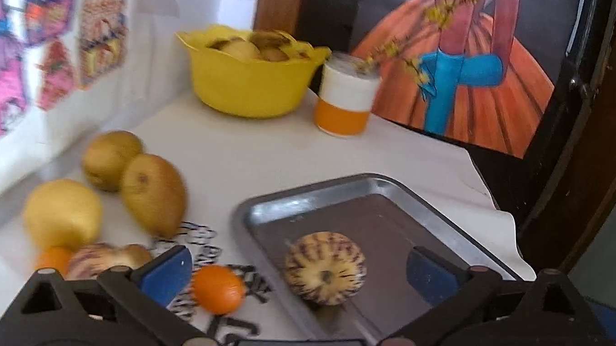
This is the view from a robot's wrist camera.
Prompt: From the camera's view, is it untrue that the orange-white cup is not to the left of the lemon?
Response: no

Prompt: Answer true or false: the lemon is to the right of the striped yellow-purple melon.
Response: false

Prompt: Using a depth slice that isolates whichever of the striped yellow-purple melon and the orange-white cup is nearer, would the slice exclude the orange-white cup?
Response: yes

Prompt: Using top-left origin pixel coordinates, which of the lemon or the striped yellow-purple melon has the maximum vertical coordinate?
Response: the striped yellow-purple melon

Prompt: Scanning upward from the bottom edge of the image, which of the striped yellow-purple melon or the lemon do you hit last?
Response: the lemon

